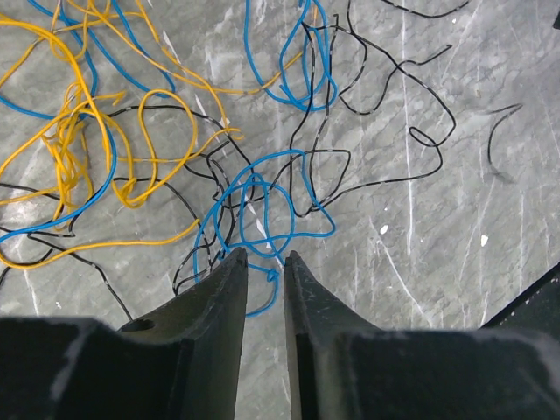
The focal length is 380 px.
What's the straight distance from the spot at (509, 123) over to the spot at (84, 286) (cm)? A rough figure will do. 35 cm
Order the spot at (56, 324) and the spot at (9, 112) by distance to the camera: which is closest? the spot at (56, 324)
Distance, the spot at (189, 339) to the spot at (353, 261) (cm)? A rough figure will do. 23 cm
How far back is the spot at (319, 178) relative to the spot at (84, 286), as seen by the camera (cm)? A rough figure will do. 5 cm
